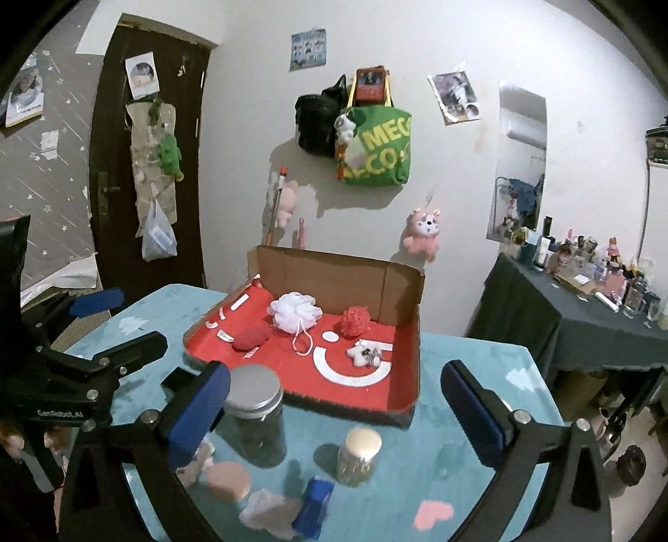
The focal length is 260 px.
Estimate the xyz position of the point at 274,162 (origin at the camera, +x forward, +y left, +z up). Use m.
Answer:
(1.261, 0.328, 0.697)

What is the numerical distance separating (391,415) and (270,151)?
1.393 m

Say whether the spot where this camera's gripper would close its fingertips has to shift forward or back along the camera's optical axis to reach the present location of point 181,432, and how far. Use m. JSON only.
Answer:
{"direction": "back", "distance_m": 0.068}

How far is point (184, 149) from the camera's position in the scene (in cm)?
120.1

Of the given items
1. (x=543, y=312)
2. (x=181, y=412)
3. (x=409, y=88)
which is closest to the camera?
(x=181, y=412)

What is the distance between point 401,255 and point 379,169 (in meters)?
0.467

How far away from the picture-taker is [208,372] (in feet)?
0.294

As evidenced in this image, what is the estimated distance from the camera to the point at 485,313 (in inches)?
46.22

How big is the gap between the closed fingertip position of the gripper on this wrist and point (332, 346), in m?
0.339

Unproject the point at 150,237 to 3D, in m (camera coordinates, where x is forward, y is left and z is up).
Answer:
(1.045, 0.946, 0.266)

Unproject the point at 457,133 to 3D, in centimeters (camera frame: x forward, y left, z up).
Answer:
(95.8, -59.0, 74.8)

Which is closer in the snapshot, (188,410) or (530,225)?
(188,410)

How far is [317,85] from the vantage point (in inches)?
40.22

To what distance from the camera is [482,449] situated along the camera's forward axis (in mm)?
63

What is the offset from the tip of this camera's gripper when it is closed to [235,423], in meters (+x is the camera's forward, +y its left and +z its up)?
(0.072, 0.093, -0.088)

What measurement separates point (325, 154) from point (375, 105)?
13.09 inches

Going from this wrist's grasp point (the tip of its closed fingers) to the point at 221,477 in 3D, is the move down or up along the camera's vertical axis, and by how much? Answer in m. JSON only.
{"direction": "down", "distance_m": 0.176}

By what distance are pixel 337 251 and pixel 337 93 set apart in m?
0.839

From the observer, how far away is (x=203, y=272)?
1.684 meters

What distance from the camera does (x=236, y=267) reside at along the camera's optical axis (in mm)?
1600

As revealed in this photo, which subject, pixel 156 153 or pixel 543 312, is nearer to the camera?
pixel 543 312

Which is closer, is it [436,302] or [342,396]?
[342,396]

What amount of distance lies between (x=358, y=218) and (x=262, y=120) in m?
0.795

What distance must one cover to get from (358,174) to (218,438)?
108.2cm

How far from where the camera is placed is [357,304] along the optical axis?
0.533 meters

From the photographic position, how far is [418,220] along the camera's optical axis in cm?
111.7

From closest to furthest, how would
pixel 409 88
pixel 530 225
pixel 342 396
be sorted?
1. pixel 342 396
2. pixel 409 88
3. pixel 530 225
